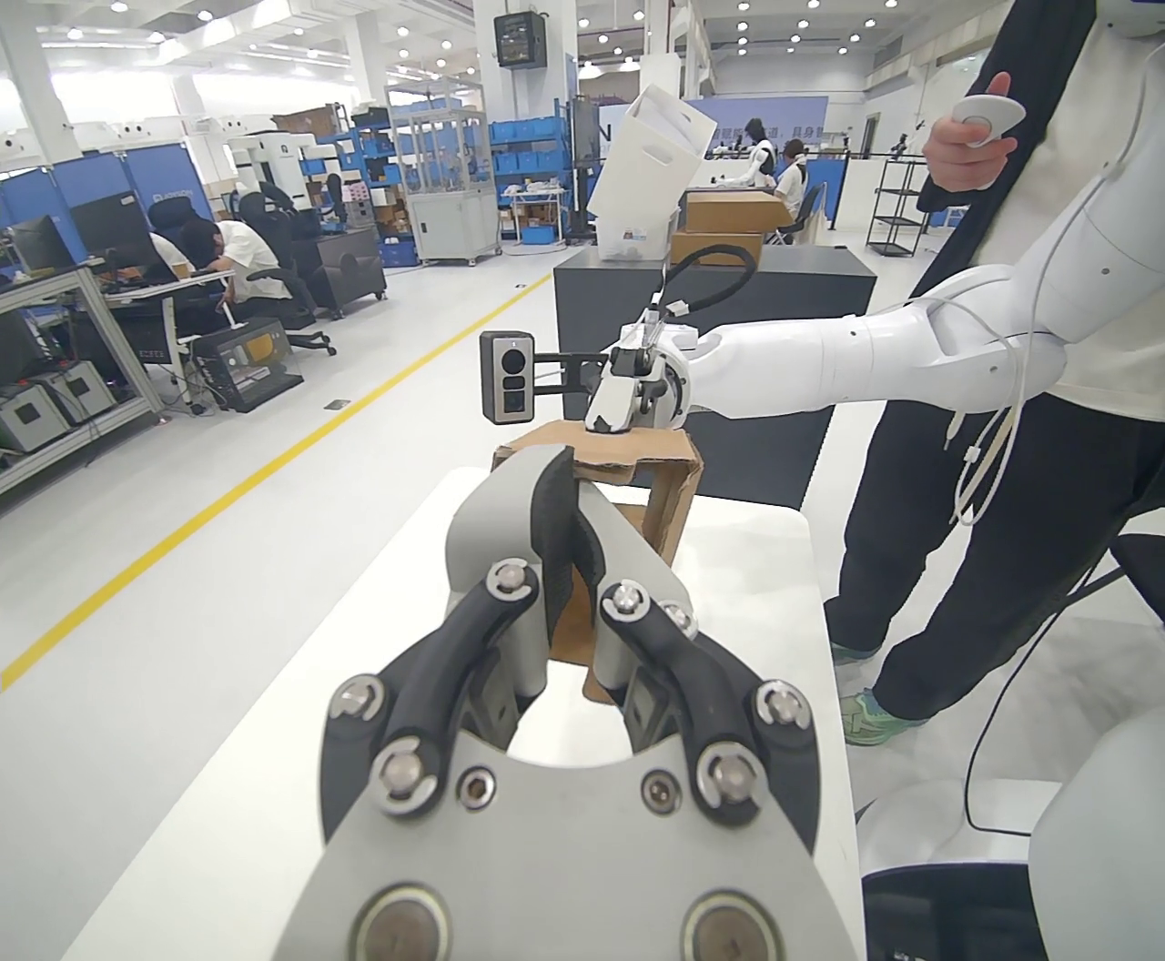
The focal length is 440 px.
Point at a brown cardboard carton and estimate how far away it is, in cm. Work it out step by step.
Location: (714, 211)
Edge pixels: (686, 212), (788, 212)
Size in the image = 788 - 686 = 102 px
Actual size ≈ 22.3 cm
Depth = focal length * actual size / size in the image = 440 * 22.3 / 102 = 96.2 cm
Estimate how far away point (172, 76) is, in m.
4.572
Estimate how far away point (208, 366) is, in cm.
237.7
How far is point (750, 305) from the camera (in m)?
1.001
